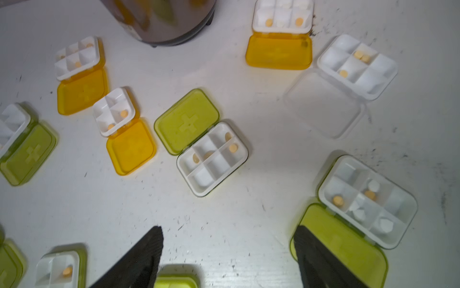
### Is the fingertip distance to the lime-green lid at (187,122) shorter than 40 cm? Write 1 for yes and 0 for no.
1

